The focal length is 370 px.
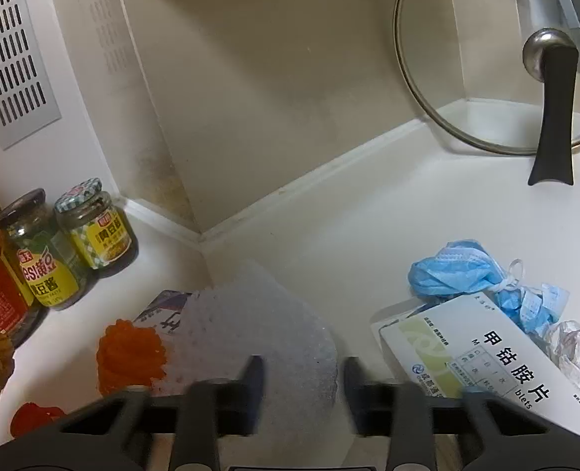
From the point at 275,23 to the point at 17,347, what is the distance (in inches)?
15.85

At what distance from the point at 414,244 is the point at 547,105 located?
211 millimetres

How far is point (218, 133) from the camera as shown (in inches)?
10.38

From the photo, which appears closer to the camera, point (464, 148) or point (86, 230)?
point (86, 230)

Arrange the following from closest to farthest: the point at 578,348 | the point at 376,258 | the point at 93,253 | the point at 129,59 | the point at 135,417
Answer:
the point at 135,417 → the point at 578,348 → the point at 129,59 → the point at 376,258 → the point at 93,253

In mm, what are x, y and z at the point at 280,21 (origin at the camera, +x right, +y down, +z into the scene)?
(-9, -176, 270)

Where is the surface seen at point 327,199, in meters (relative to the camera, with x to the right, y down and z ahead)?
(0.034, -0.033, 0.336)

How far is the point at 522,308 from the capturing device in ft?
0.571

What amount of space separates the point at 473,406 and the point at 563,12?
553 millimetres

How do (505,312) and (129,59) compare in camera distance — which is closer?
(505,312)

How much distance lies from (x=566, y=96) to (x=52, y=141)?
1.824 feet

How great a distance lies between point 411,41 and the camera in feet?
1.273

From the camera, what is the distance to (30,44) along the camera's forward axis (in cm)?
31.0

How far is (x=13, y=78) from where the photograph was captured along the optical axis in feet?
1.016

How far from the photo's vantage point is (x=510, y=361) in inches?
6.02

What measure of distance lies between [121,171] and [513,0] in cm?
55.2

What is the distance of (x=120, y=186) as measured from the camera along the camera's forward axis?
411 millimetres

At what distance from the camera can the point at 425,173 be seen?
0.421 metres

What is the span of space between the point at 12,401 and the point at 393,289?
13.48 inches

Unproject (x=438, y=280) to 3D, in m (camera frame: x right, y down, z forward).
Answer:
(0.086, 0.025, 0.202)

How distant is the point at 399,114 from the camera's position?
40.1cm

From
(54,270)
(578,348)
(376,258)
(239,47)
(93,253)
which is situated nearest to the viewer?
(578,348)

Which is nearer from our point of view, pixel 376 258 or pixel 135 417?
pixel 135 417
